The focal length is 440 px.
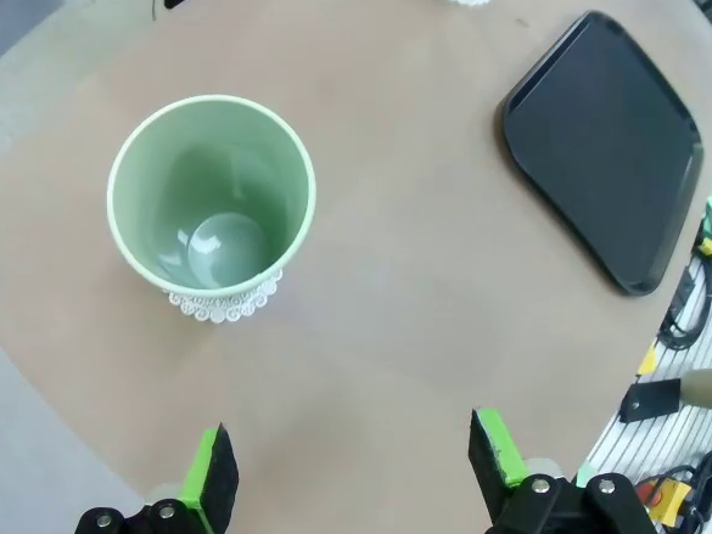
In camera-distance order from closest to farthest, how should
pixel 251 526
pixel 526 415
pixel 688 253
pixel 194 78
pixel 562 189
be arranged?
pixel 251 526
pixel 194 78
pixel 526 415
pixel 562 189
pixel 688 253

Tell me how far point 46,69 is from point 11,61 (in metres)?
0.181

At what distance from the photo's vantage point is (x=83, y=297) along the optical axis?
29.2 centimetres

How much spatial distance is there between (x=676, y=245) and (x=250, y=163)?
499mm

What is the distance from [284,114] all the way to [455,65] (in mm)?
180

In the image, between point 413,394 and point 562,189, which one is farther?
point 562,189

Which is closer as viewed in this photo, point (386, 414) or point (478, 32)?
point (386, 414)

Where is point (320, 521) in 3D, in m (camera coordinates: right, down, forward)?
(-0.028, 0.202, 0.311)

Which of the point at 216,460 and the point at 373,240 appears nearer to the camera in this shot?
the point at 216,460

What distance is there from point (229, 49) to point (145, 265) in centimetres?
25.9

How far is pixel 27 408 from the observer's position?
0.967 metres

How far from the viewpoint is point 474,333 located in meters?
0.361

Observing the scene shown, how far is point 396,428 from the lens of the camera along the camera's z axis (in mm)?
335

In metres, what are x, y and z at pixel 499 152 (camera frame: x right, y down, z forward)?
(0.135, -0.108, 0.393)

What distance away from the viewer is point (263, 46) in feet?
1.158

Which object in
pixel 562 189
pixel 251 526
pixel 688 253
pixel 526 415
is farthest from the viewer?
pixel 688 253

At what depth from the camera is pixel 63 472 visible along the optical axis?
96.4 centimetres

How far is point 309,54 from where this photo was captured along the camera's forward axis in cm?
36.2

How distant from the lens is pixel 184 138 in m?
0.196

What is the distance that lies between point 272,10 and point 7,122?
4.077 ft

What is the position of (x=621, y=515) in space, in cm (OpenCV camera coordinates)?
(6.2, 5.7, 7.8)

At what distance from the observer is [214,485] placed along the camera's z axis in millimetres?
108

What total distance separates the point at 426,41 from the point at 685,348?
2.152 ft
